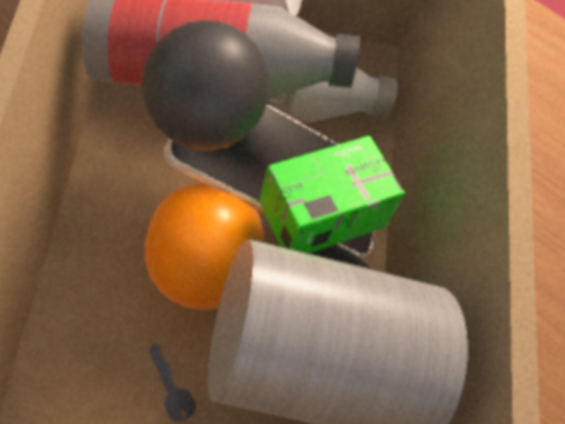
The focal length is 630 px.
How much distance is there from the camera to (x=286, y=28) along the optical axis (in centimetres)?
35.4

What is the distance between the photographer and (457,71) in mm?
406

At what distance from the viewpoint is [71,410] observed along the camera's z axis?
388 mm

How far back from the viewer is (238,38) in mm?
305

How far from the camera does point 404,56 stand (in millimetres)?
525

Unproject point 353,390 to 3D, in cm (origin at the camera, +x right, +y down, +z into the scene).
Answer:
(3.0, 7.6, 27.6)

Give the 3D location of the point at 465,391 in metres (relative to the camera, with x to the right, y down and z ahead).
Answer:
(0.085, 0.085, 0.315)

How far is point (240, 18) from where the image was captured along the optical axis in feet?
1.15

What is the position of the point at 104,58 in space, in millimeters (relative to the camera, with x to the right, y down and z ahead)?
(-103, -89, 354)

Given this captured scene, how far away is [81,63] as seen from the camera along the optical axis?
0.41 meters

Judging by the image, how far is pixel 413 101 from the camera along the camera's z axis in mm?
481

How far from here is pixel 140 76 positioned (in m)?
0.36
